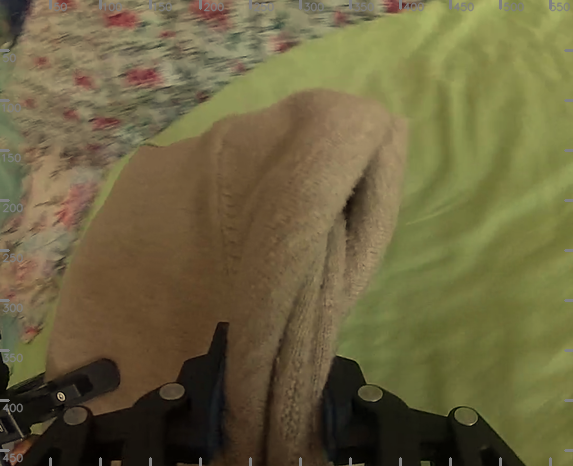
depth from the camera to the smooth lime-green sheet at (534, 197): 125 mm
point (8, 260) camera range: 495 mm
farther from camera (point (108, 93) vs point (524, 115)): point (108, 93)
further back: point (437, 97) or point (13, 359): point (13, 359)
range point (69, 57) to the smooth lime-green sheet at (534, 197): 555 mm
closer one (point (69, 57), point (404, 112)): point (404, 112)
